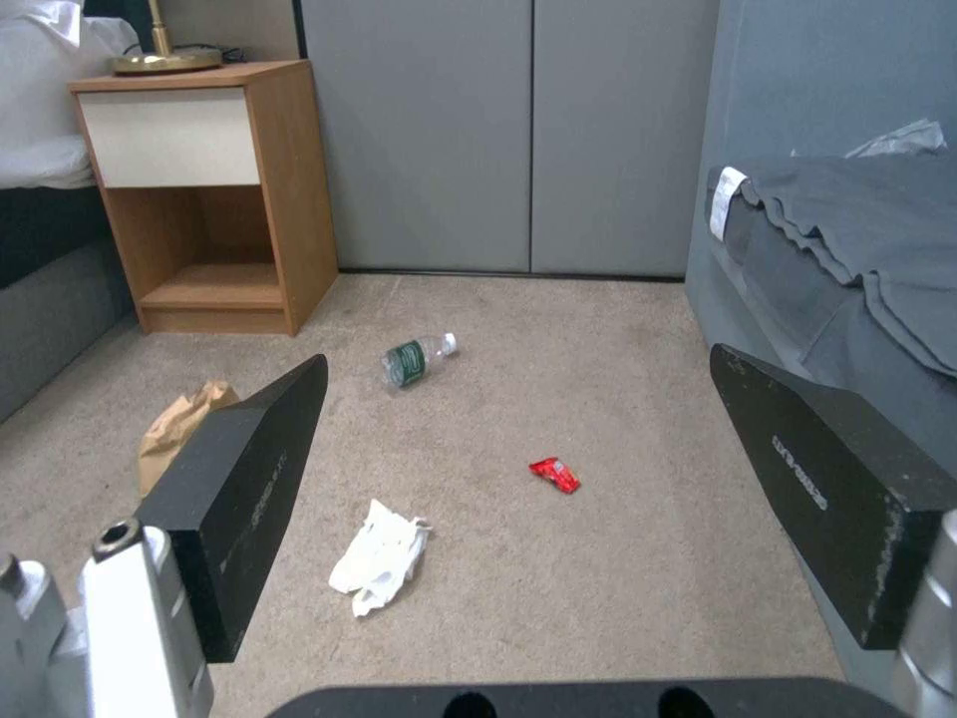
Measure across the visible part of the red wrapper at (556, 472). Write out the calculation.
True size ≈ 6.8 cm
Opposite edges: (540, 462), (578, 487)
Size in pixels = sqrt((578 - 540)^2 + (487 - 462)^2) = 45 px
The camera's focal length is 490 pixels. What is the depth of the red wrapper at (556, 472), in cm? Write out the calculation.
Distance from the camera = focal length * true size / size in pixels = 490 * 6.8 / 45 = 74.0 cm
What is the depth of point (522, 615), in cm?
60.1
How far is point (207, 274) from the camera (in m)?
1.22
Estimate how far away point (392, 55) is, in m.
1.15
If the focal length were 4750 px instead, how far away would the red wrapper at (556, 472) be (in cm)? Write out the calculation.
Distance from the camera = focal length * true size / size in pixels = 4750 * 6.8 / 45 = 717.8 cm
